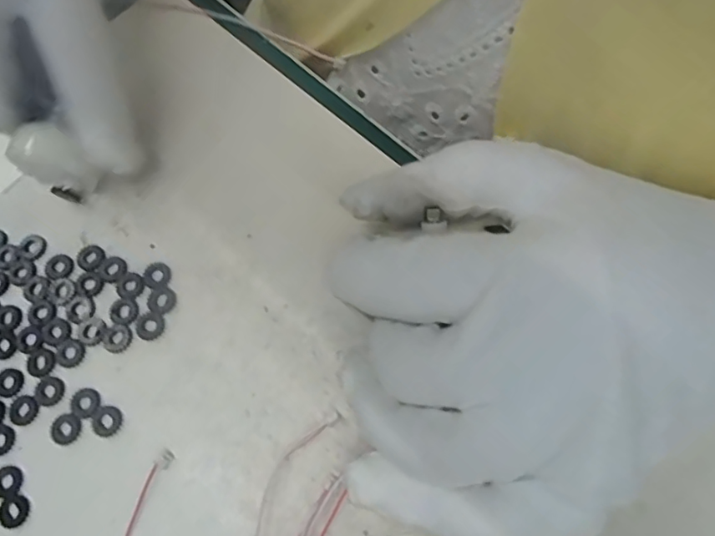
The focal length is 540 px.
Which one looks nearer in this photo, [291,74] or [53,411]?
[53,411]

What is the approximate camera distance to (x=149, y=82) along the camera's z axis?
0.233 m

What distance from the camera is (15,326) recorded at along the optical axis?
0.194 meters

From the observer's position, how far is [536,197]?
158mm

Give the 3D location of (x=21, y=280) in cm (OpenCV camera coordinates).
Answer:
(-13.0, 0.5, 20.0)

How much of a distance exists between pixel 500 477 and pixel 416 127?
0.515 feet

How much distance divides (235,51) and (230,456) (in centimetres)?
17.0

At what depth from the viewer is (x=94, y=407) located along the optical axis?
18.5 centimetres

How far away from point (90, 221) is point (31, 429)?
0.081 meters

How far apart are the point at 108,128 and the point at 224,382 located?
0.101 meters

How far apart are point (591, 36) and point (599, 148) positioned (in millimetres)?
38

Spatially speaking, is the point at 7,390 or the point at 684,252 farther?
the point at 7,390

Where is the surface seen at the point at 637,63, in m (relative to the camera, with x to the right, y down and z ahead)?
(0.085, -0.063, 0.174)

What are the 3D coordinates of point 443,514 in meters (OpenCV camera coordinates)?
(0.023, 0.068, 0.149)

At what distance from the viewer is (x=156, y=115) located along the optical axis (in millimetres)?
227

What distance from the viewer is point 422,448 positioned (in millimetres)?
149

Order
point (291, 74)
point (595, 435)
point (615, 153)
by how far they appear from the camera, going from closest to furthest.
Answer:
point (595, 435) < point (615, 153) < point (291, 74)

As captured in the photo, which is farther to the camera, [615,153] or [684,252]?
[615,153]

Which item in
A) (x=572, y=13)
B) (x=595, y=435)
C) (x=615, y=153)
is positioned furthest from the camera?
(x=615, y=153)

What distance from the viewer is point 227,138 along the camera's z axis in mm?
222

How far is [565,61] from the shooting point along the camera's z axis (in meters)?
0.184

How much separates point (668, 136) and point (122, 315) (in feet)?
0.651

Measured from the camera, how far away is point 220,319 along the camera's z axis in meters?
0.195
